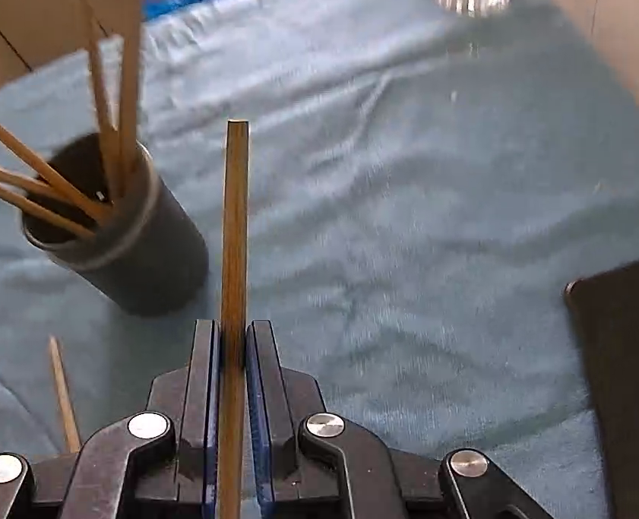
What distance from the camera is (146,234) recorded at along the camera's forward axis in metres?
0.233

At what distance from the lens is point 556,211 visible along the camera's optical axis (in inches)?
10.54

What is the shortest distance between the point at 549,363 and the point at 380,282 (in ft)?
0.363

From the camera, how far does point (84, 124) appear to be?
0.416 meters

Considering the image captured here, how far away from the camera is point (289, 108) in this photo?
35.9 centimetres

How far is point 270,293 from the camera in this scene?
0.933ft

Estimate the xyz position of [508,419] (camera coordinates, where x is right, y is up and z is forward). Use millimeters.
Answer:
(101, -83, 219)

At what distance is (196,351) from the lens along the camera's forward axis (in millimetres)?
106

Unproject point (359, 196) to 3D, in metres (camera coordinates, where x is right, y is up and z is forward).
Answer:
(0.026, 0.041, 0.304)

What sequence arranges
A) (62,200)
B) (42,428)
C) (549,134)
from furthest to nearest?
(549,134), (42,428), (62,200)

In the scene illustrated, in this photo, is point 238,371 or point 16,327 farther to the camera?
point 16,327

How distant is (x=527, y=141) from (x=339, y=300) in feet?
0.560

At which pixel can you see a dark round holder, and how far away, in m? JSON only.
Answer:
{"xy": [150, 257], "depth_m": 0.247}

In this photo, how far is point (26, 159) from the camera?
221 millimetres

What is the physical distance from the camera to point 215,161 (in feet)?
1.140

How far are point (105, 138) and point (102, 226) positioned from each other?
0.047m

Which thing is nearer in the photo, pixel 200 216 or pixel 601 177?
pixel 601 177

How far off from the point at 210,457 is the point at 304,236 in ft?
0.748
